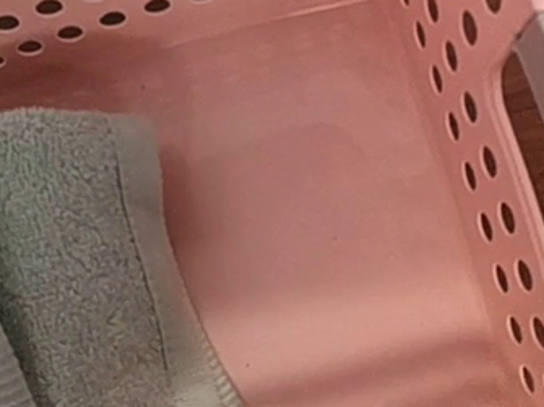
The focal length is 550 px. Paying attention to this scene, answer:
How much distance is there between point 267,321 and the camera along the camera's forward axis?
16.0 centimetres

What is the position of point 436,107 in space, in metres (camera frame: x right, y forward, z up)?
(0.048, 0.154, 0.028)

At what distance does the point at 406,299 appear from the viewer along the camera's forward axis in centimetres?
15.7

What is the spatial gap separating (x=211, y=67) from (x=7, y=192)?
7.8cm

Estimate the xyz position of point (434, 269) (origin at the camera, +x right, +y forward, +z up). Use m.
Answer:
(0.048, 0.157, -0.020)

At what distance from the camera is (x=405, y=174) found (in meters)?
0.16

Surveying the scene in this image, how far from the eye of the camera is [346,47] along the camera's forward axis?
170 mm

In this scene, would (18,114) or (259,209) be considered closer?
(18,114)

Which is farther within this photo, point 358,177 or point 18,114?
point 358,177

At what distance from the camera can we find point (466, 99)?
131 millimetres

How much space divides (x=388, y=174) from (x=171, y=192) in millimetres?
67

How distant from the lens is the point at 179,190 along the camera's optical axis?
0.17 meters

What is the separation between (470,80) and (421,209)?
0.159 ft

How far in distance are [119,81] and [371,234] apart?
0.10 meters

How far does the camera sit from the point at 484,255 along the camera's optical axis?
0.477ft

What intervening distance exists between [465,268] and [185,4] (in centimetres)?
11.8

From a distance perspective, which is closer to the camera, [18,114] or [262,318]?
[18,114]

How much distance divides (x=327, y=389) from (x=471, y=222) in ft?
0.21

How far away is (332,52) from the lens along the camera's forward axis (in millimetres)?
170

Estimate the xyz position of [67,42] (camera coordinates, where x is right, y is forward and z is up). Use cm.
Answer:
(-6.7, 16.4, 5.1)

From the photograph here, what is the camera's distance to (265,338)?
0.521 ft
